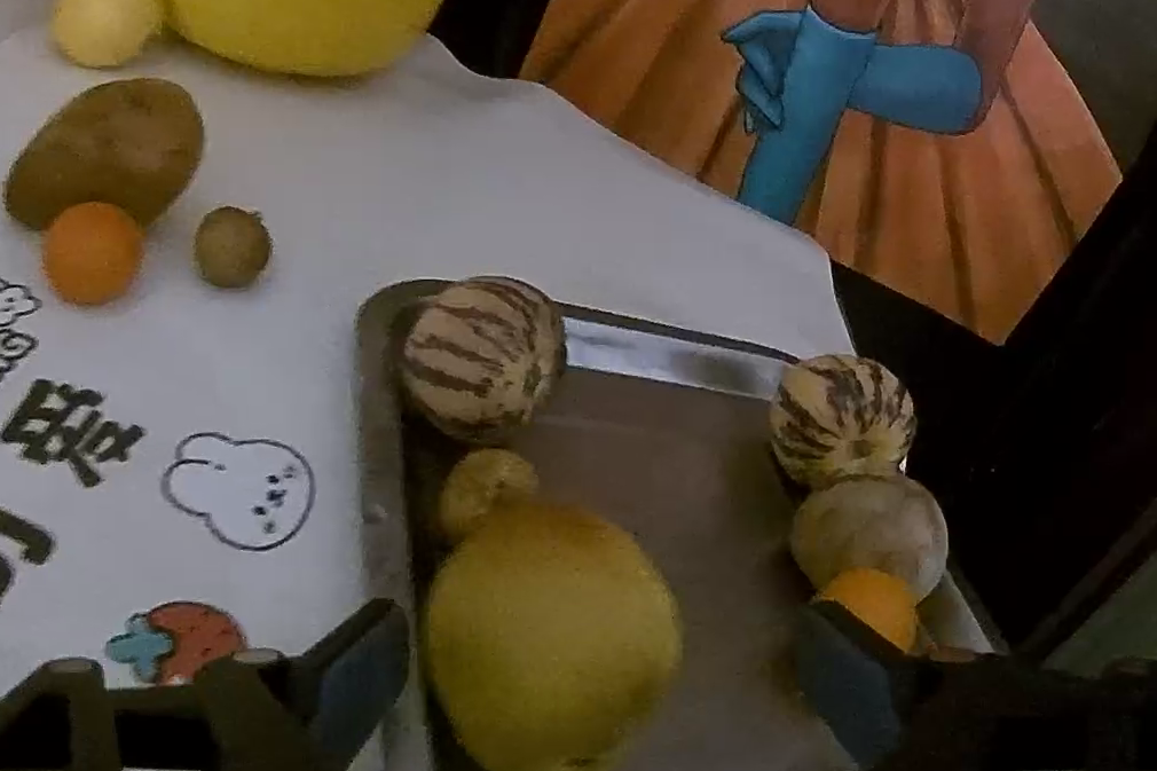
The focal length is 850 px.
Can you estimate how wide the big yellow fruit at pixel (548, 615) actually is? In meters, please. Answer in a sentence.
The width across the big yellow fruit at pixel (548, 615) works out to 0.051 metres.

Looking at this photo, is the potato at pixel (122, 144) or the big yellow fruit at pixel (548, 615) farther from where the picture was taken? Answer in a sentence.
Of the potato at pixel (122, 144) and the big yellow fruit at pixel (548, 615), the camera is farther from the potato.

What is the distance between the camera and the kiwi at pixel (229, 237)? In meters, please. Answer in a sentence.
By my estimate, the kiwi at pixel (229, 237) is 0.259 metres from the camera.

